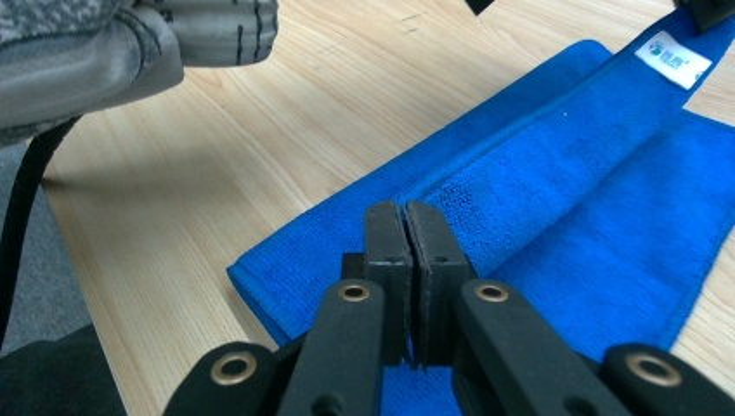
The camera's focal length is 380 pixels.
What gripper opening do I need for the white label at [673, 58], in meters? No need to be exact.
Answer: approx. 0.02 meters
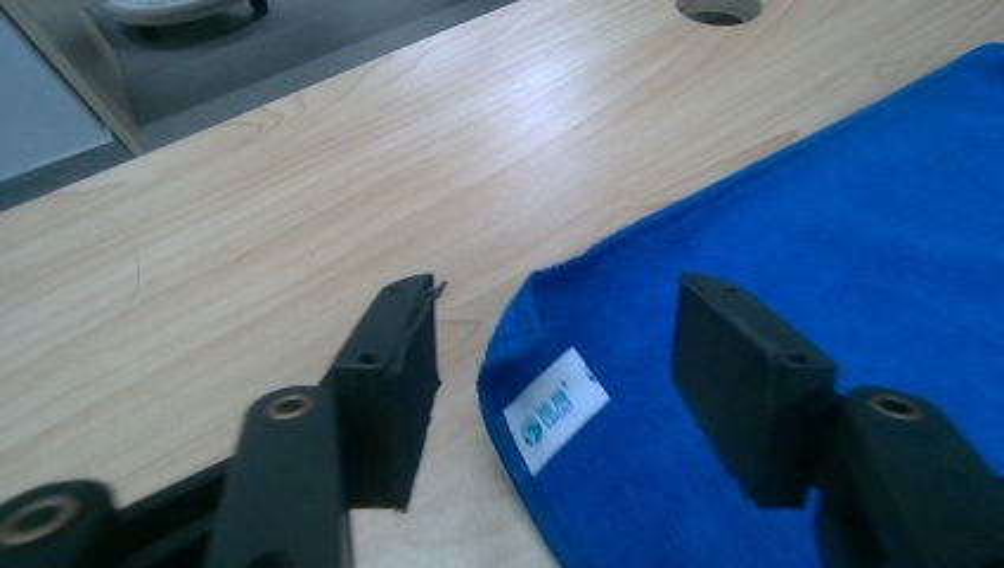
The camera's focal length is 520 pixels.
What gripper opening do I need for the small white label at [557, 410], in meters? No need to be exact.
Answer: approx. 0.02 meters
